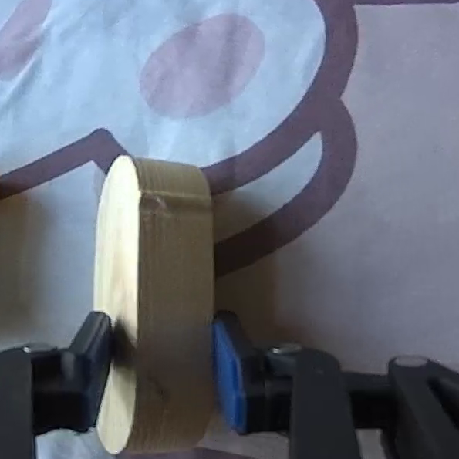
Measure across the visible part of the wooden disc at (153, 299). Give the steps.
True size ≈ 7.3 cm
Edge pixels: (152, 160), (155, 451)
Size in pixels = √((155 - 152)² + (451 - 160)²) = 291 px
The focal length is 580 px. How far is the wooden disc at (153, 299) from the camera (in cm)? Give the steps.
Depth = focal length · true size / size in pixels = 580 · 7.3 / 291 = 14.5 cm
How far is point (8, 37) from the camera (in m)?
0.26
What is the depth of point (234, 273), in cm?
18.9
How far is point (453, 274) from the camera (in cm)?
16.1
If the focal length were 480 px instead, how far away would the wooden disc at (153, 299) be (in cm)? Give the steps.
Depth = focal length · true size / size in pixels = 480 · 7.3 / 291 = 12.0 cm
